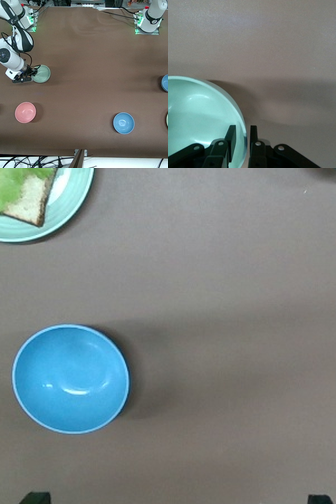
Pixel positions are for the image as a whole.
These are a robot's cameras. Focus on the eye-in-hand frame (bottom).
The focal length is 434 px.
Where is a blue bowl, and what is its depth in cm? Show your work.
Pixel: (70, 378)
Endpoints: (12, 379), (129, 379)
Size in the image = 129 − 12 = 117 px
Real size ≈ 13.4 cm
Distance from the camera = focal length × real size ÷ size in the image = 434 × 13.4 ÷ 117 = 49.7 cm
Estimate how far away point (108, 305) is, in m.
0.54
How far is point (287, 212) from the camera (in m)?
0.53
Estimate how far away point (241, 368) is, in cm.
56.8
